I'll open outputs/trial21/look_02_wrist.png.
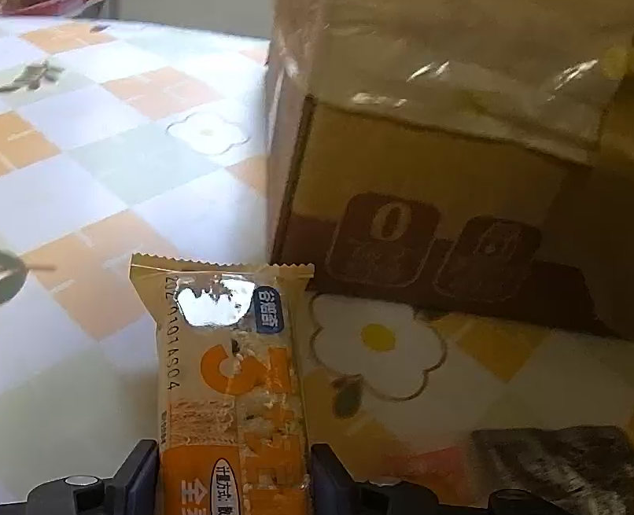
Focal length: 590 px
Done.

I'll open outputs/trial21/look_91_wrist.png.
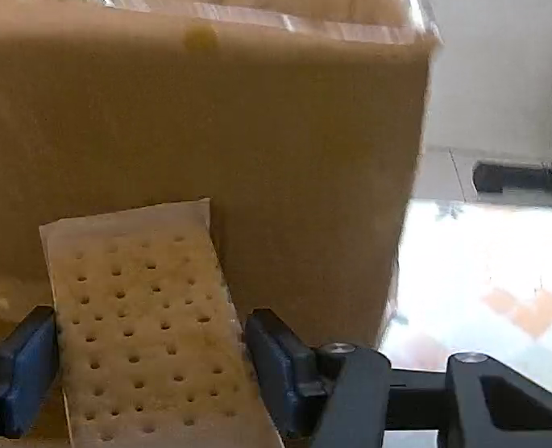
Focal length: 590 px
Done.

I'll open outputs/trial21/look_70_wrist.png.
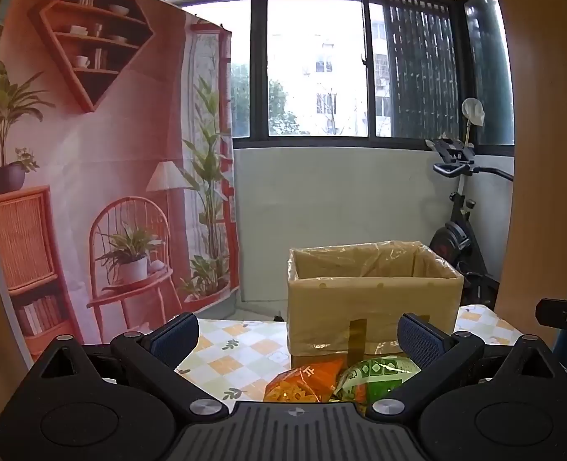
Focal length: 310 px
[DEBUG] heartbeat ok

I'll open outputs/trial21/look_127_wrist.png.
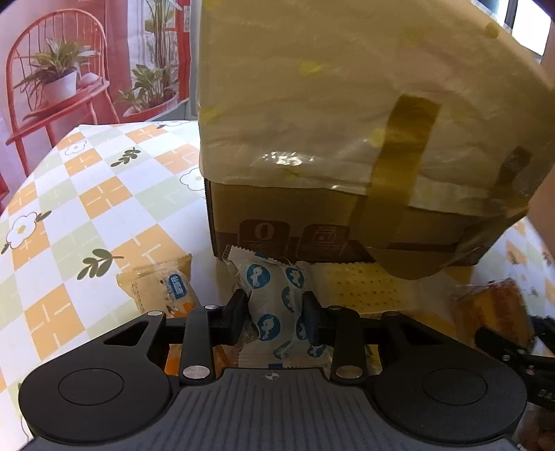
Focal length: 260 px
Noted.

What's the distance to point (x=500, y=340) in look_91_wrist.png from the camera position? 37.0 cm
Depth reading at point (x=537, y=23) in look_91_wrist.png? 148.9 cm
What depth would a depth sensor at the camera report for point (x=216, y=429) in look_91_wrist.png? 12.4 cm
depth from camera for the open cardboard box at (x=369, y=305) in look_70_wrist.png 46.0 cm
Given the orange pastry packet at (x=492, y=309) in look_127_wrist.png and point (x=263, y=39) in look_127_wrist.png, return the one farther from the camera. the orange pastry packet at (x=492, y=309) in look_127_wrist.png
